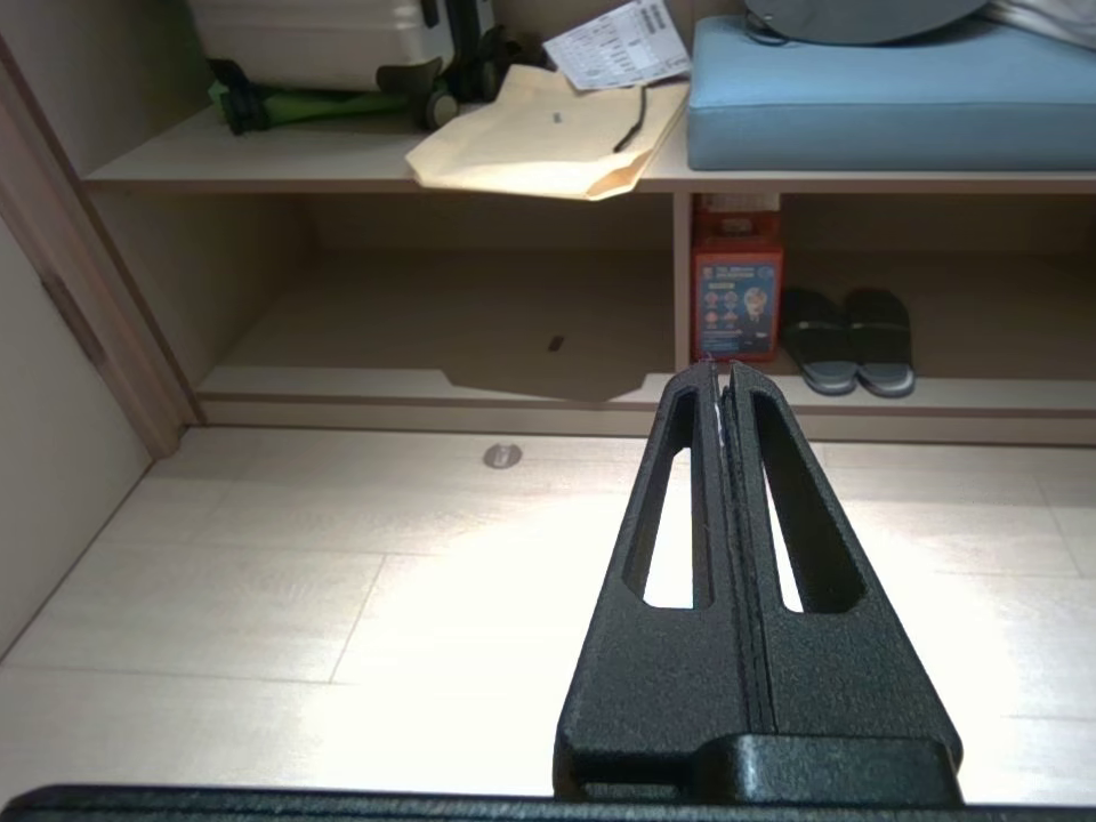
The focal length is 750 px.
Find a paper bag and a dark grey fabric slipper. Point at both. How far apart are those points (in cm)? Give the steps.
Paper bag: pixel (529, 146), depth ≈ 97.1 cm
Dark grey fabric slipper: pixel (813, 323), depth ≈ 122.0 cm
Gap across the image ≈ 46.9 cm
Depth gap = 122.0 − 97.1 = 24.9 cm
Total distance = √(gap across the image² + depth gap²) = √(46.9² + 24.9²) = 53.1 cm
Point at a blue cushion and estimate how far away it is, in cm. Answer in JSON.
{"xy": [985, 98], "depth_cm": 86.3}
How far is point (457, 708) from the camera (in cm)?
83.7
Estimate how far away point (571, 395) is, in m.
1.16
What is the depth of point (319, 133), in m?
1.07
